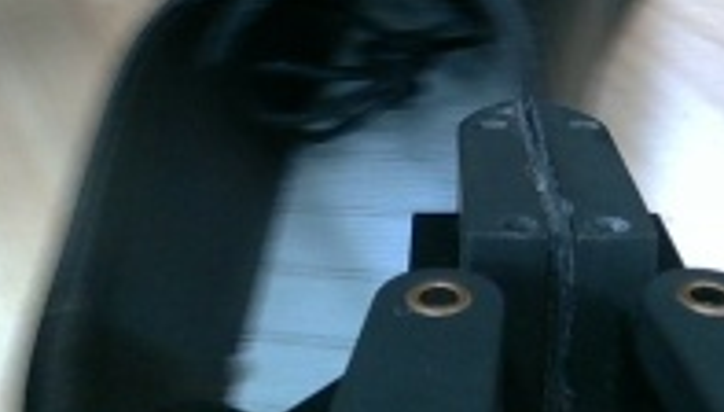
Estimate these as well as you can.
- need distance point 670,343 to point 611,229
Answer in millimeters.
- 18 mm
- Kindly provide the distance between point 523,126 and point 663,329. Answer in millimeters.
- 49 mm
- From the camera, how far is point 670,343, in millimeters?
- 65 mm
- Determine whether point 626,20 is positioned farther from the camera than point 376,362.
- yes
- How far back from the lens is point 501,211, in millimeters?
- 84 mm
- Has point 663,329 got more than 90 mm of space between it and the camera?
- no
